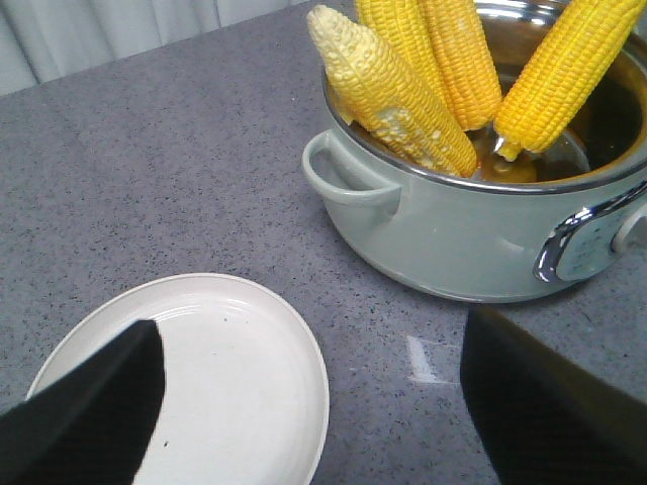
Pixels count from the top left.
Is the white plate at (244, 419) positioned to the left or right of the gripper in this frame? Confirmed: left.
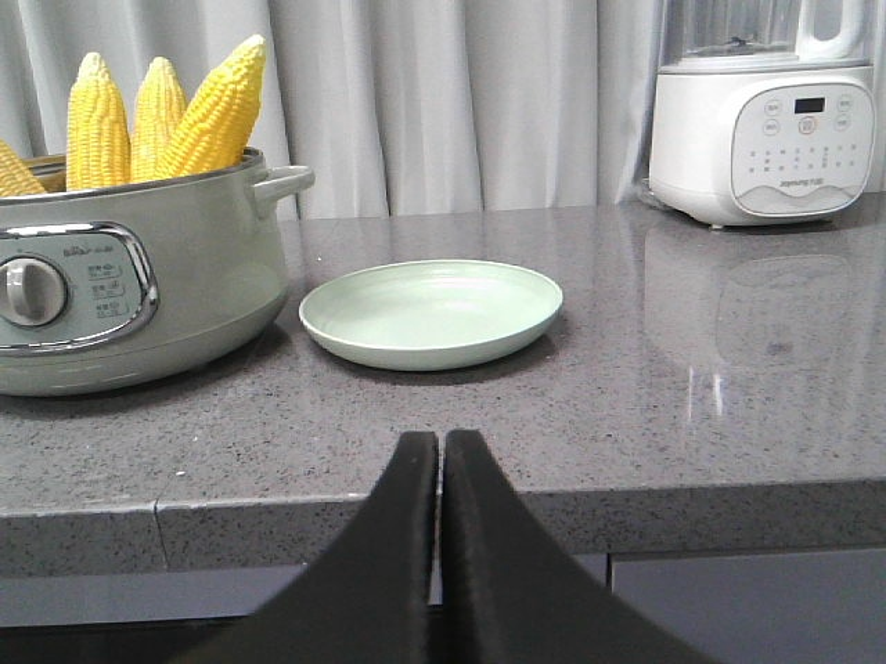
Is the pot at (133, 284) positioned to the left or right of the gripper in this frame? Confirmed: left.
